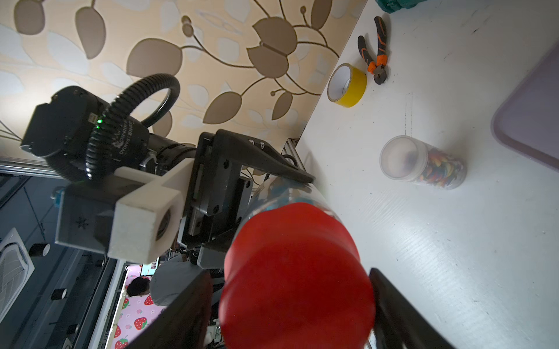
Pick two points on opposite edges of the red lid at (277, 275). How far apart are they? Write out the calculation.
Real span: about 5.5 cm
Edge pixels: (225, 275), (367, 275)
Span in pixels = 367 - 225 = 142 px
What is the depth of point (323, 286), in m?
0.071
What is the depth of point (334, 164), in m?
0.532
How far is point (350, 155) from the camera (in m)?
0.485
